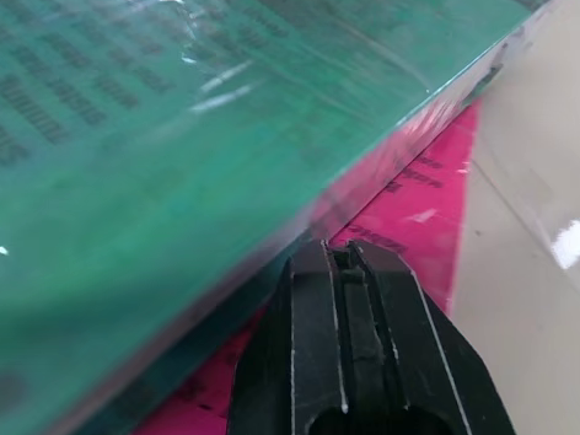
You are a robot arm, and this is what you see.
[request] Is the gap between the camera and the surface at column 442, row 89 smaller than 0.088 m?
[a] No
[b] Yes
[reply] a
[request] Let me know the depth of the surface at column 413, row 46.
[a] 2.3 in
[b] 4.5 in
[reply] b
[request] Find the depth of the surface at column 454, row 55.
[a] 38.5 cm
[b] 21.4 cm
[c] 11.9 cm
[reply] c
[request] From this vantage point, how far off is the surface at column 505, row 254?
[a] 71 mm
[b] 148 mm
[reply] b
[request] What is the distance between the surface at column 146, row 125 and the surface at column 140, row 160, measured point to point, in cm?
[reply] 0.8 cm
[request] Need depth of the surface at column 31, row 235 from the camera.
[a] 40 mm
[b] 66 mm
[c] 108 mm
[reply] b
